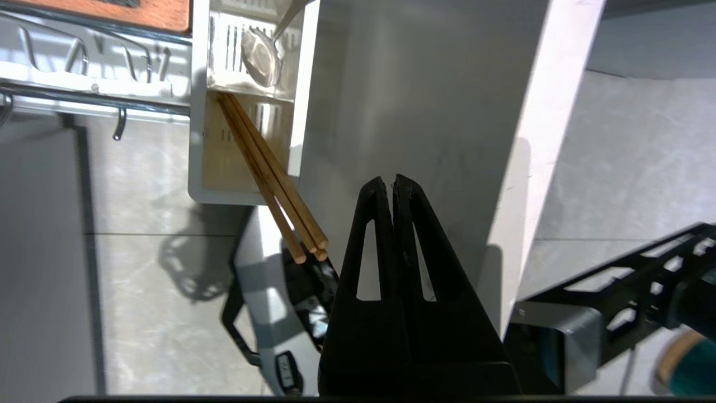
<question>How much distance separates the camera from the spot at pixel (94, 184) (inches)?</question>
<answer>Approximately 30.6 inches</answer>
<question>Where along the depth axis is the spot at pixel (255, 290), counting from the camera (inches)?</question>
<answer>Approximately 27.3 inches</answer>
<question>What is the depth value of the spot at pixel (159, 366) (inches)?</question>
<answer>Approximately 40.0 inches</answer>
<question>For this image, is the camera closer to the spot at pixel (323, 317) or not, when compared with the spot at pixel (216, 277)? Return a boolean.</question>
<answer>True</answer>
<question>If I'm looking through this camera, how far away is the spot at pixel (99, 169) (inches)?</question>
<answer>Approximately 30.2 inches</answer>
